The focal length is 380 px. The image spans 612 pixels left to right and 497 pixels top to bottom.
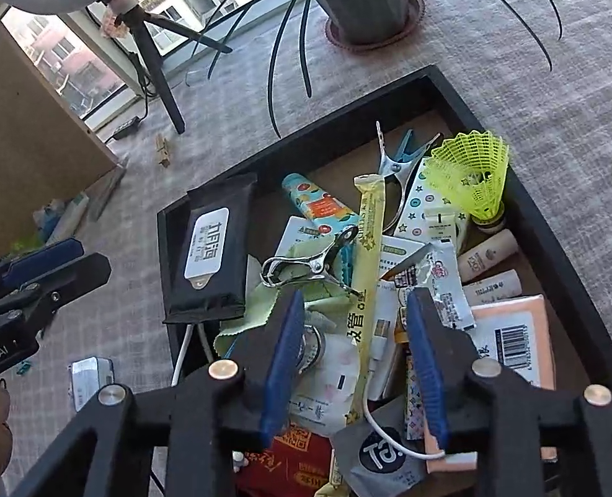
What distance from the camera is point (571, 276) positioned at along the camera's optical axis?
7.96 inches

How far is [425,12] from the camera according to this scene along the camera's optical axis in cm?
39.2

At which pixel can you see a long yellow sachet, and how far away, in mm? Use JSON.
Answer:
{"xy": [368, 274], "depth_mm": 269}

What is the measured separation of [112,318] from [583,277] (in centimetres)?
50.4

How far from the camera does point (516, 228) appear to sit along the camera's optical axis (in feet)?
0.835

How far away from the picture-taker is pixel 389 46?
396 mm

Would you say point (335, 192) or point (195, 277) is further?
point (335, 192)

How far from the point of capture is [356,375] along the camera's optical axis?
234mm

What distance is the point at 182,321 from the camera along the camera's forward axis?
297mm

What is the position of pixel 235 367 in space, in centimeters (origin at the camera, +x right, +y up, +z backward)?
(-1.6, -2.7, -8.2)

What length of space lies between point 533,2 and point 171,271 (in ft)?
1.678

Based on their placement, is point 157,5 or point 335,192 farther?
point 157,5

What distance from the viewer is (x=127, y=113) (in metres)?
0.601

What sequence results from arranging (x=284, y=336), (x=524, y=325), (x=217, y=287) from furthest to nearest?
(x=217, y=287)
(x=524, y=325)
(x=284, y=336)

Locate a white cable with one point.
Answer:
[410, 452]

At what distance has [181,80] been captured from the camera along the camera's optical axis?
1.829 feet

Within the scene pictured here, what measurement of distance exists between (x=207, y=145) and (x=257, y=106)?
0.082 meters

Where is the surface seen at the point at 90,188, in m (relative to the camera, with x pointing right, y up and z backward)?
(-0.367, 0.088, -0.570)

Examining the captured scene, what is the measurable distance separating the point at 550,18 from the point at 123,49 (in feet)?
2.020
